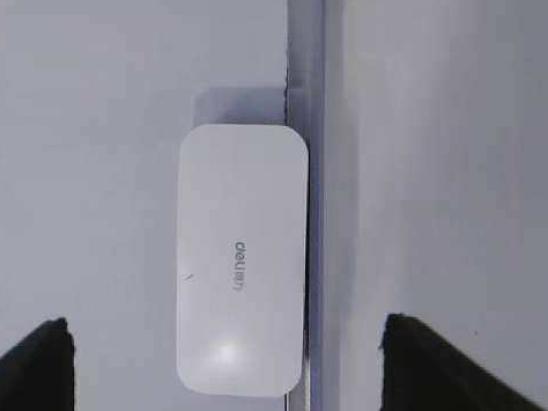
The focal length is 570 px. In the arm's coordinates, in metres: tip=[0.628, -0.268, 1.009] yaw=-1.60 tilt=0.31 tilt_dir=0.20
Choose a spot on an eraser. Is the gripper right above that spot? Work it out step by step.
Eraser: at (242, 262)
Where the gripper would land: (242, 251)
Error right in the image ≈ 0.000 m
Error up in the image ≈ -0.005 m
Image right, in the arm's axes = (cos(yaw), sin(yaw)) = (cos(-1.60), sin(-1.60)) = (-0.029, -1.000)
Image up, in the arm's axes = (-sin(yaw), cos(yaw)) = (1.000, -0.029)
Move = error right * image right + error up * image up = 0.000 * (-0.029, -1.000) + (-0.005) * (1.000, -0.029) = (-0.005, 0.000) m
Goal = tip + move = (0.628, -0.268) + (-0.005, 0.000) = (0.623, -0.268) m
Distance to move = sqrt((-0.005)^2 + 0.000^2) = 0.005 m
Lined up (within 0.02 m)? 0.005 < 0.02, so yes
